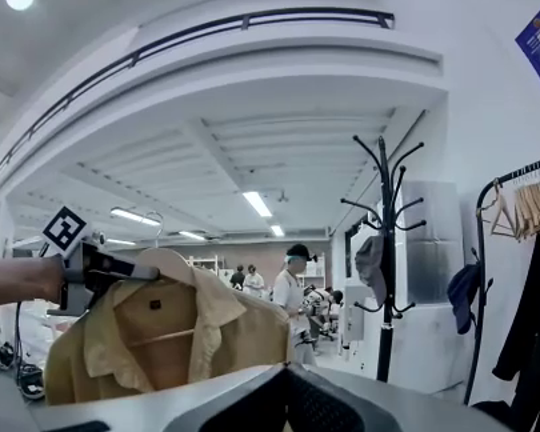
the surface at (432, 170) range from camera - 1.26 metres
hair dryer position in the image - no hair dryer in this image
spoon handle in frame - no
